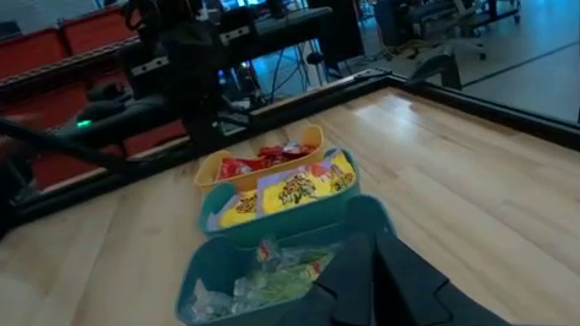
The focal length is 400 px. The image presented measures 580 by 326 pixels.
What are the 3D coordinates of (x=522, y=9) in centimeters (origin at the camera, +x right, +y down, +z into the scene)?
(282.4, -186.6, 467.1)

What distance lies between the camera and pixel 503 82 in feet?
9.30

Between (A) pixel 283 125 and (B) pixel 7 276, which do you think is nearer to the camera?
(B) pixel 7 276

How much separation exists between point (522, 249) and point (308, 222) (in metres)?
0.17

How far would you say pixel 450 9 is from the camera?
3577 millimetres

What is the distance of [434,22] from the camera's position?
4203 mm

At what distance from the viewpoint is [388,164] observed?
48.0 cm

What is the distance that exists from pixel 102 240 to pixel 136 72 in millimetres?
225

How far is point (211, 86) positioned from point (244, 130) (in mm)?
100

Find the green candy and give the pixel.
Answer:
(264, 270)

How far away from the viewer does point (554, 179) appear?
0.35 m

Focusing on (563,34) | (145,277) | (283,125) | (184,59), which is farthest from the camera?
(563,34)

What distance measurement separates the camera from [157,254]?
0.46 metres

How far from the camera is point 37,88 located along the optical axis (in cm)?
242.0

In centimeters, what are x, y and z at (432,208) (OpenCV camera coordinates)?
(13.6, 4.4, 37.1)

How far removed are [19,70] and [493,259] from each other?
2.71 metres

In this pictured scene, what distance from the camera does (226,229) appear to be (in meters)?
0.34

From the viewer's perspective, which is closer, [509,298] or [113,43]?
[509,298]
